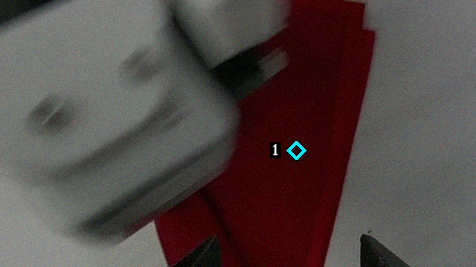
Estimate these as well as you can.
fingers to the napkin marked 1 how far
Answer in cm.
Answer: 11.2
